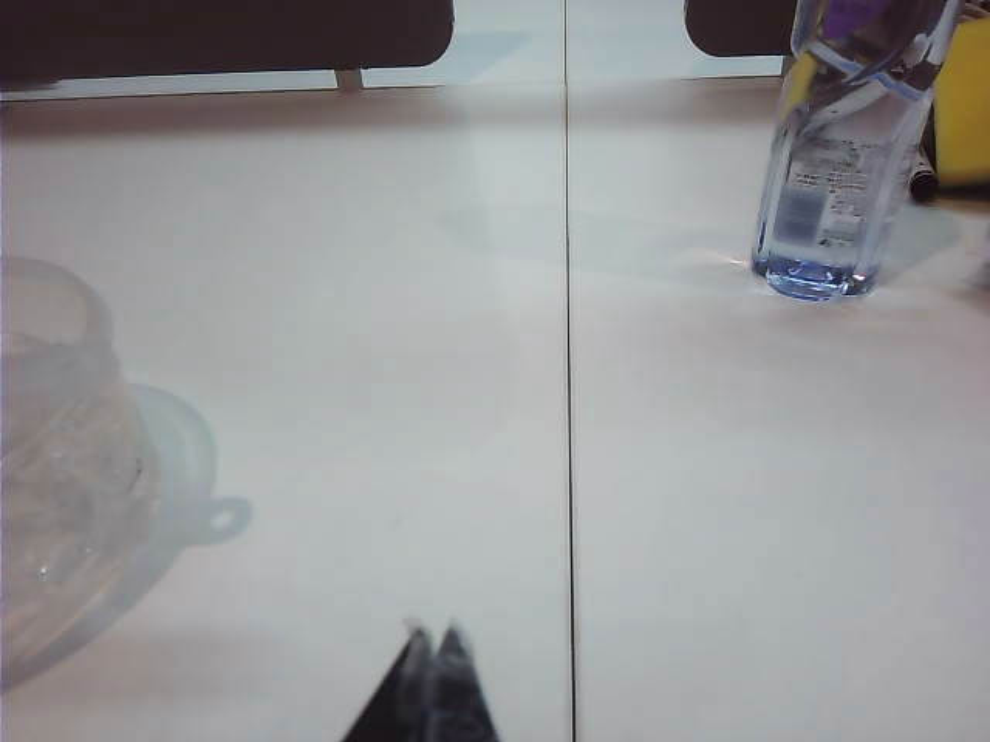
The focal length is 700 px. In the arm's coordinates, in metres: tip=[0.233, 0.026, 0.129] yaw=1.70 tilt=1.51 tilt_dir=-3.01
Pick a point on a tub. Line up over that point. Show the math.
Tub: at (54, 466)
Going straight down, the gripper lands: below the image
Offset right in the image ~ -0.137 m
Offset up in the image ~ 0.102 m
Image right, in the arm's axes = (cos(yaw), sin(yaw)) = (cos(1.70), sin(1.70)) = (-0.129, 0.992)
Image up, in the arm's axes = (-sin(yaw), cos(yaw)) = (-0.992, -0.129)
Move = offset right * image right + offset up * image up = -0.137 * (-0.129, 0.992) + 0.102 * (-0.992, -0.129) = (-0.084, -0.149) m
Target = tip + move = (0.233, 0.026) + (-0.084, -0.149) = (0.149, -0.123) m
Length of the move = sqrt((-0.084)**2 + (-0.149)**2) = 0.171 m
Lined up already (within 0.02 m)? 0.171 >= 0.02, so no
